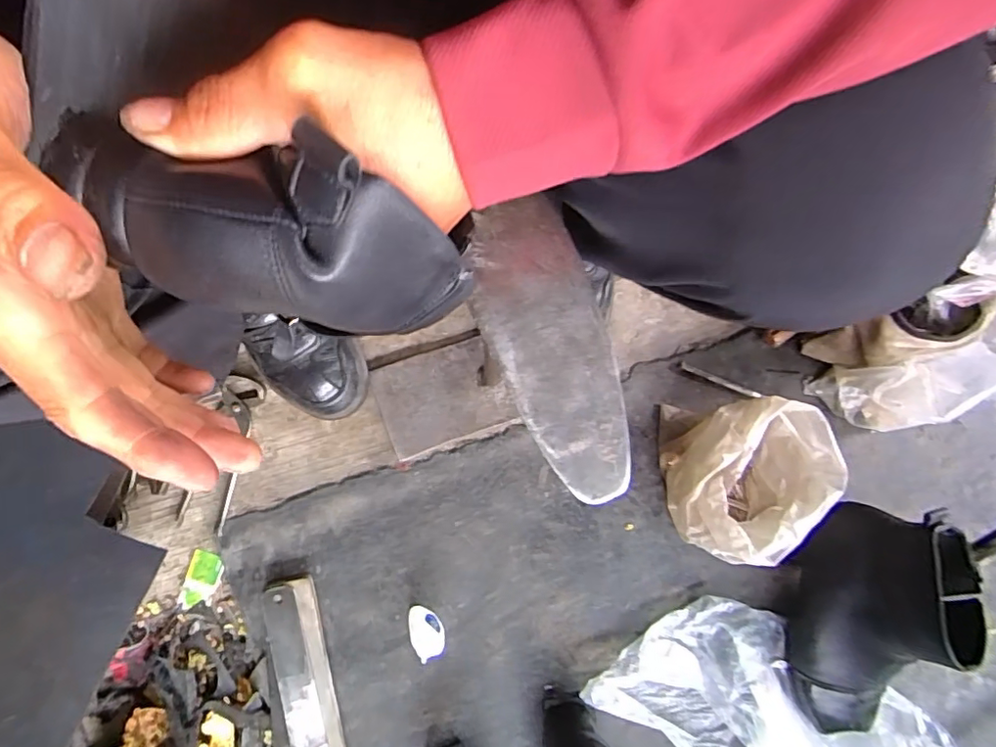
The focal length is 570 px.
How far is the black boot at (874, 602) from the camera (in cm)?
50.6
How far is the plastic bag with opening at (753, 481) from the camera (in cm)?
54.0
